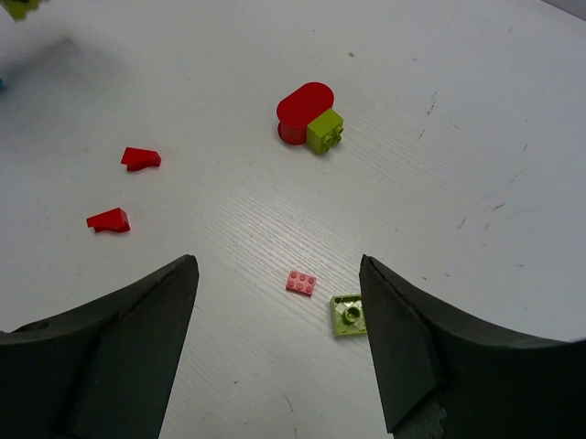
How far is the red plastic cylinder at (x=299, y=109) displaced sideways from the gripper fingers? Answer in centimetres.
About 1.1cm to the right.

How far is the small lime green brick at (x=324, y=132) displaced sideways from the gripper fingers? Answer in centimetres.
About 3.5cm to the right.

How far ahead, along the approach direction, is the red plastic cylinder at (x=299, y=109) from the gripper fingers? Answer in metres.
Something like 0.230m.

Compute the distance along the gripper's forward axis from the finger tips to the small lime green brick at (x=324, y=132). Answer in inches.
Close to 8.1in.

